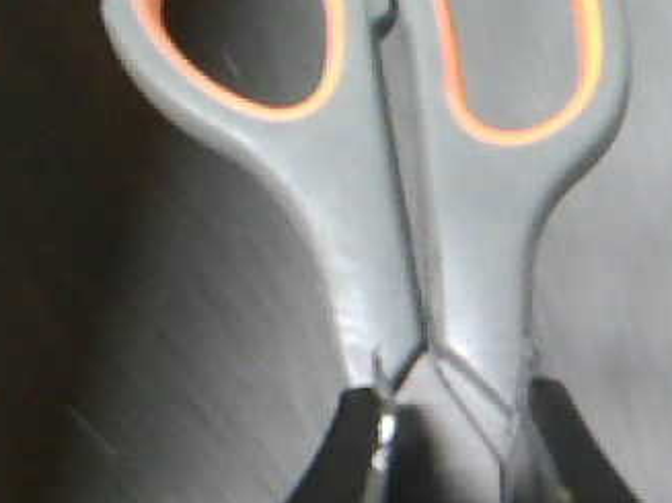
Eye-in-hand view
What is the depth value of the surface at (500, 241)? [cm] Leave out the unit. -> 11
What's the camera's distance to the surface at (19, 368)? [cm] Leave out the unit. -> 27
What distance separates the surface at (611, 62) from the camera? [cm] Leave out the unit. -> 12
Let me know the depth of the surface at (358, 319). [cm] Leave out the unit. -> 11
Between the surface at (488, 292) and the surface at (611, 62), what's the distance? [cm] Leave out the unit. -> 4
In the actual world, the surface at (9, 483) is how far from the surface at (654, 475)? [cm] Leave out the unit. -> 17
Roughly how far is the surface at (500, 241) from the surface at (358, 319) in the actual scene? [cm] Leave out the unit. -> 2
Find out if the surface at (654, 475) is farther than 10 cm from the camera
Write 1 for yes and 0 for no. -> 1
